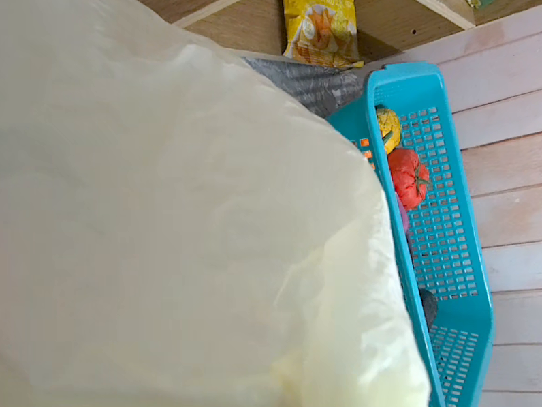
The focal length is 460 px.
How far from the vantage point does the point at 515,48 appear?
0.558 m

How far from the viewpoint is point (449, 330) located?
615 mm

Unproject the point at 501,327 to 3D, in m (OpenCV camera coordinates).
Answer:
(0.347, 0.174, 0.651)

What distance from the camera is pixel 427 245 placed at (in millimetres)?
627

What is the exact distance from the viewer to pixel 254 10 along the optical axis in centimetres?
40.5

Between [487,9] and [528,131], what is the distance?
0.199 metres

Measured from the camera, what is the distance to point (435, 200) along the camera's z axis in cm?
60.5

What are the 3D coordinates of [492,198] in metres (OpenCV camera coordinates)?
(0.320, -0.007, 0.618)

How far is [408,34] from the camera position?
0.502 meters

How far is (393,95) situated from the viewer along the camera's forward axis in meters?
0.568

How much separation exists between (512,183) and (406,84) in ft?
0.695

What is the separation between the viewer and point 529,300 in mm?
619

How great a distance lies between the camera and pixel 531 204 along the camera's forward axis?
0.589 meters

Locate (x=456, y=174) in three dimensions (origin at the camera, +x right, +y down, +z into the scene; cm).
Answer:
(25.0, -3.6, 58.2)
